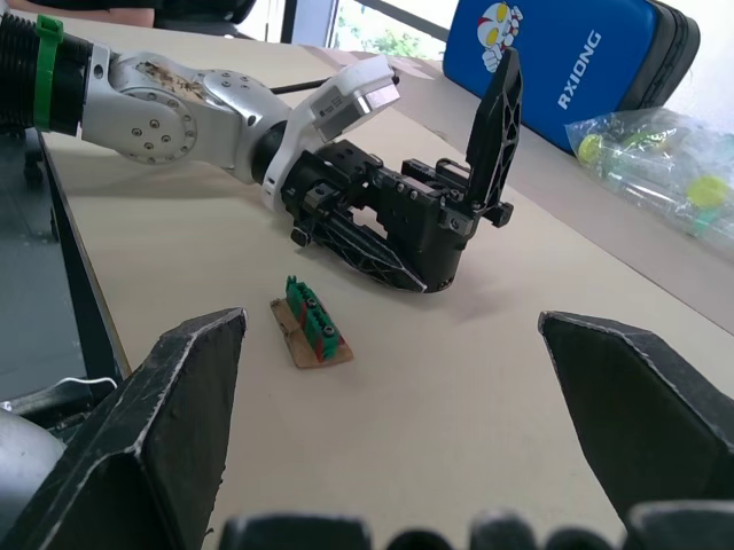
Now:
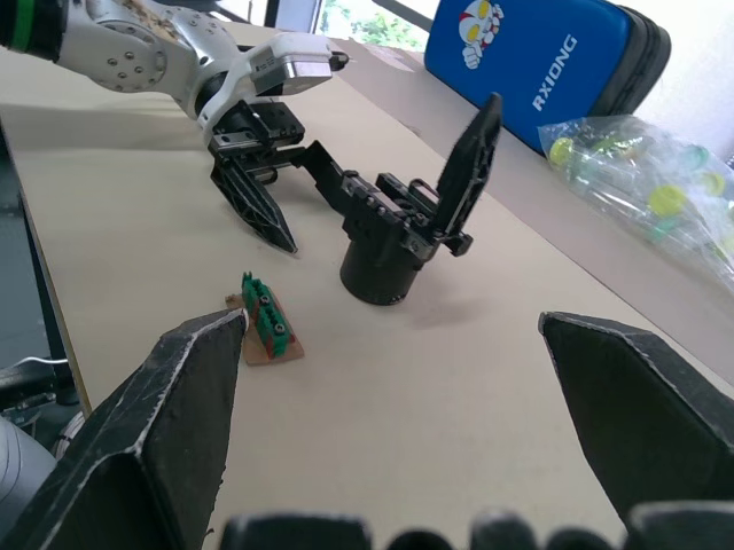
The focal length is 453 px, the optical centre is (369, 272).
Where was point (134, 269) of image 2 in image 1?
[177, 276]
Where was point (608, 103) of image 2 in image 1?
[637, 97]
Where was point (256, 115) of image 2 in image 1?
moved
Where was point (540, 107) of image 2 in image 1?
[566, 105]
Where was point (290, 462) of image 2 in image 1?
[346, 463]
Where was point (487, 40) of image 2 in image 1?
[507, 43]
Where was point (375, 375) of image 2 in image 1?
[424, 374]
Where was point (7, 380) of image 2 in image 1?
[46, 401]
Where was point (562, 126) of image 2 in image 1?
[590, 123]
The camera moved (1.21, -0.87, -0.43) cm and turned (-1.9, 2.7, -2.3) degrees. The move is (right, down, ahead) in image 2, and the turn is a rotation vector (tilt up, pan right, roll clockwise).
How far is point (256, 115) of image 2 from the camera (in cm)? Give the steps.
Match in image 1: it moved, so can't triangulate
Depth ≈ 30.5 cm
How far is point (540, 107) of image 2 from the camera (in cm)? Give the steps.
Match in image 1: (566, 105)
Lens distortion: small
Without the rotation = (566, 105) rotated by (1.9, -2.7, 2.3) degrees = (550, 99)
Shift in x = 550 - 540 = 10 px
Pixels from centre = 550 - 369 = 181 px
Depth = (focal length × move right - pixels from centre × move ahead) / shift = (453 × 1.21 - 181 × (-0.43)) / 10 = (548.13 - (-77.83)) / 10 = 625.96 / 10 = 62.6 cm
